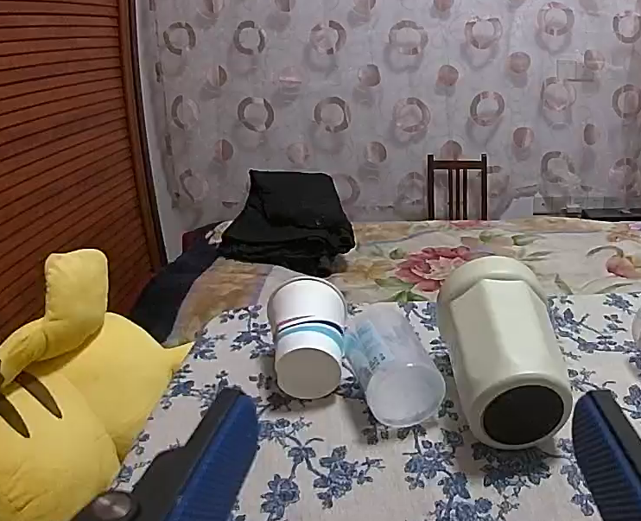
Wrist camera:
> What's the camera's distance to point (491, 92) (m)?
1.976 metres
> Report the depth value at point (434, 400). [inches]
13.7 inches
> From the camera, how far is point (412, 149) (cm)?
210.9 centimetres
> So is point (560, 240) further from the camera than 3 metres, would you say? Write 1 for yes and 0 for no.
0
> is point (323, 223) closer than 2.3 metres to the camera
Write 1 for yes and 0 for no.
1
